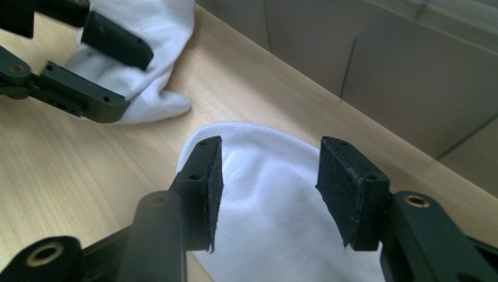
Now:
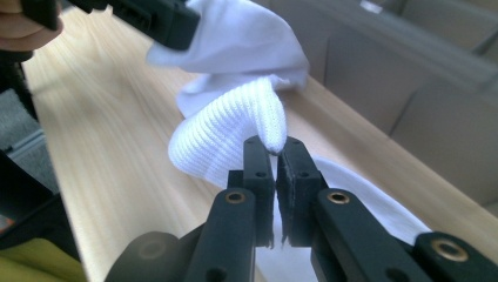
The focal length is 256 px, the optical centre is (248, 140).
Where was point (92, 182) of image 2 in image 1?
[9, 184]
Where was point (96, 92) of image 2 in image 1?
hidden
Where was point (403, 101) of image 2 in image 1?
[347, 52]
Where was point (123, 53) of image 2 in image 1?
[48, 36]
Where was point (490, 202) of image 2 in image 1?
[443, 154]
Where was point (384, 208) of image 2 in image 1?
hidden
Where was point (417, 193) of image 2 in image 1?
[372, 154]
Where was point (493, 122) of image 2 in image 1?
[437, 58]
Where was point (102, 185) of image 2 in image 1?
[23, 185]
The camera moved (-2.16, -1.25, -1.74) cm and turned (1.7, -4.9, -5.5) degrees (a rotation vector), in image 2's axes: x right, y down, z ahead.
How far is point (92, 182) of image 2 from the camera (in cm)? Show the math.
In image 1: (9, 184)
Lens distortion: small
Without the rotation = (9, 184) rotated by (-1.7, 4.9, 5.5) degrees = (43, 168)
Parallax in x = 43 − 92 = -49 px
Pixels from centre = 43 − 248 = -205 px
Depth = (focal length × move right − pixels from centre × move ahead) ÷ parallax = (256 × (-2.16) − (-205) × (-1.74)) ÷ (-49) = (-552.96 − 356.7) ÷ (-49) = -909.66 ÷ (-49) = 18.6 cm
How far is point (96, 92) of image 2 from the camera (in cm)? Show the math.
In image 1: hidden, so can't triangulate
Depth ≈ 23.8 cm
